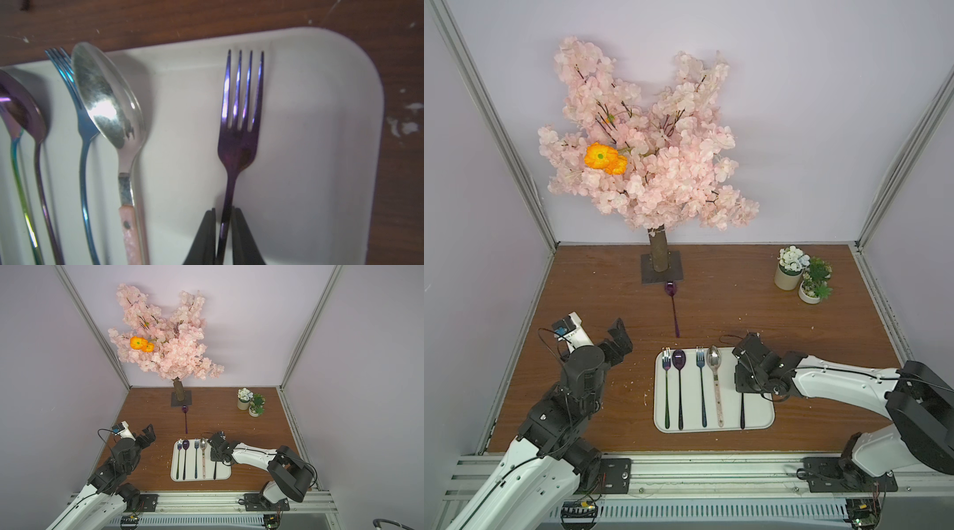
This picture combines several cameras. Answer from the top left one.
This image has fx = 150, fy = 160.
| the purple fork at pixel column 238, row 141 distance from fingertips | 5 centimeters |
